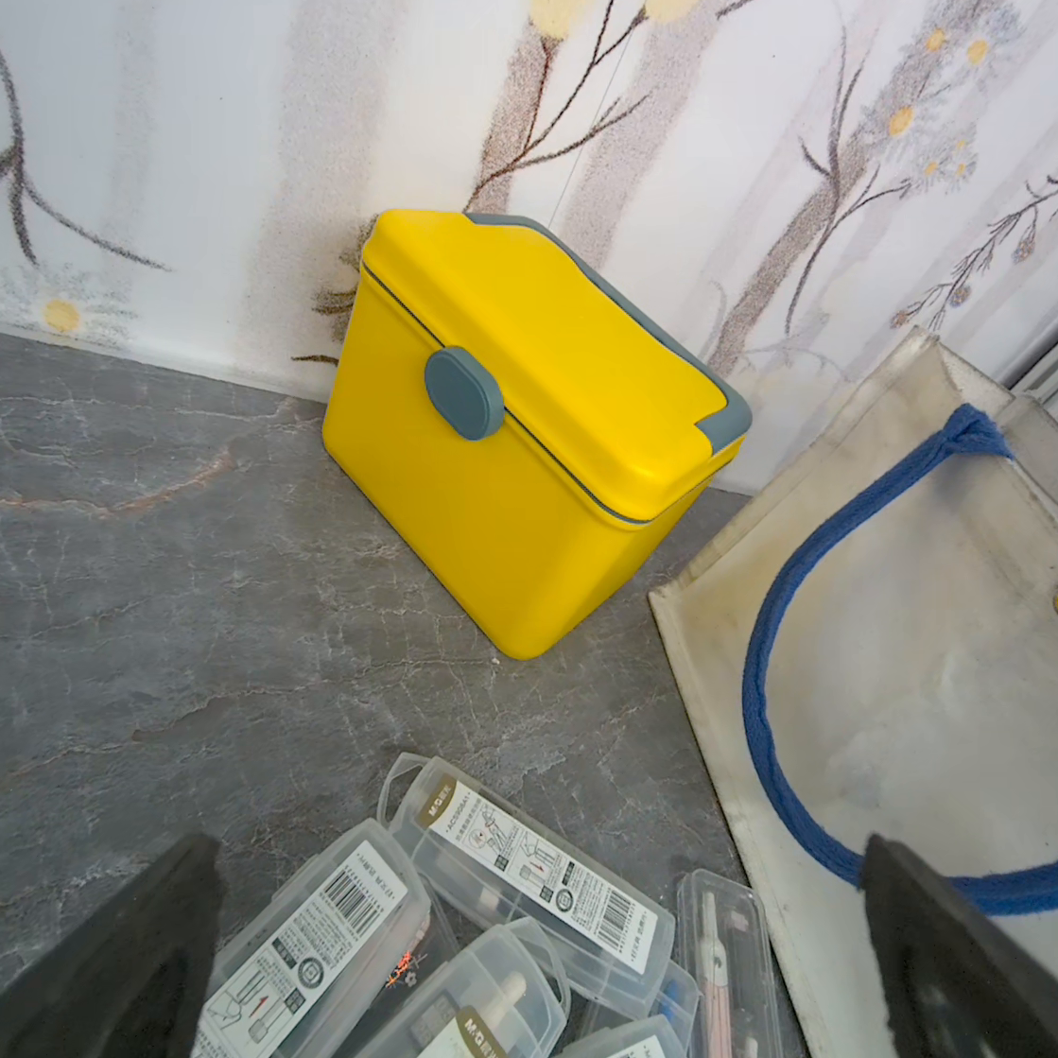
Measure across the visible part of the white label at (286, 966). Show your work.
Actual size ≈ 2.3 cm
Edge pixels: (262, 945), (320, 995)
Size in the image = √((320 − 262)² + (995 − 945)²) = 77 px
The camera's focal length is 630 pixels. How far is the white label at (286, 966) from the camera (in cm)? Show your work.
Depth = focal length × actual size ÷ size in the image = 630 × 2.3 ÷ 77 = 18.8 cm
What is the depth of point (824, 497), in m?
0.346
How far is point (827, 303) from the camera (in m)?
0.566
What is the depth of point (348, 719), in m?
0.299
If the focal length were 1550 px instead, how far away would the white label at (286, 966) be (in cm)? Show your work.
Depth = focal length × actual size ÷ size in the image = 1550 × 2.3 ÷ 77 = 46.3 cm
